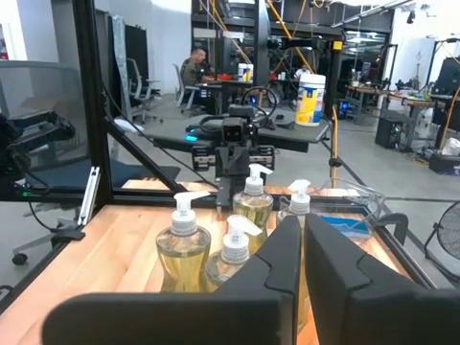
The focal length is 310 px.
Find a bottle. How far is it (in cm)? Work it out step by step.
Pixel: (183, 241)
Endpoints: (156, 241), (210, 241)
Apparent size = 210 − 156 = 54 px
True size ≈ 6.0 cm
Depth = focal length × true size ÷ apparent size = 310 × 6.0 ÷ 54 = 34.4 cm
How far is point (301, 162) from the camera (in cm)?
406.9
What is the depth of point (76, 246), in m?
0.65
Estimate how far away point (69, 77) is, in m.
1.87
